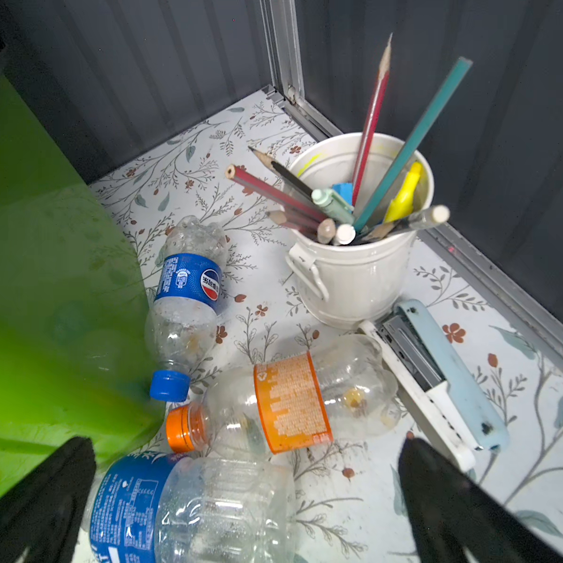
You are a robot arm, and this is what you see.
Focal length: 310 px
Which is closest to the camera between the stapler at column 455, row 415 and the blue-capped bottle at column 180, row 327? the stapler
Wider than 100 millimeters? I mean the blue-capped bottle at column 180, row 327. no
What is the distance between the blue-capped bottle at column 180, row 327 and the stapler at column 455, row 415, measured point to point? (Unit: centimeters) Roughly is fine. roughly 20 centimeters
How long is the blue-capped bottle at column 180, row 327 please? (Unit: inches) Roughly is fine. roughly 6 inches
